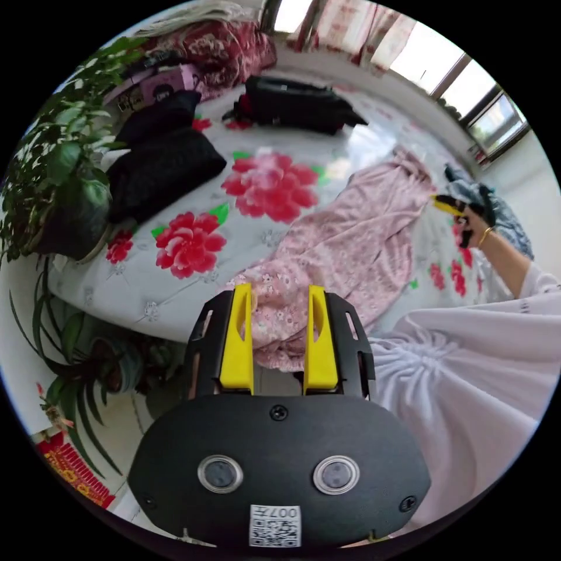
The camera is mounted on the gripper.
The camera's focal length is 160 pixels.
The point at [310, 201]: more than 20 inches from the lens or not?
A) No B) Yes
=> A
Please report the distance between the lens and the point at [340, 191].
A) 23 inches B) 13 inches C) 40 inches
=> B
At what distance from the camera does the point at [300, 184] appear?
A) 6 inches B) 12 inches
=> B
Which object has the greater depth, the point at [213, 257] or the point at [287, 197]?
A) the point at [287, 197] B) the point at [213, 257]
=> A
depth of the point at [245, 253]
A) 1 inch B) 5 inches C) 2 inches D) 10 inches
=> D
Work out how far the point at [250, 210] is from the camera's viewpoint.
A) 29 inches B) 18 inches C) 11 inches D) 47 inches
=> C
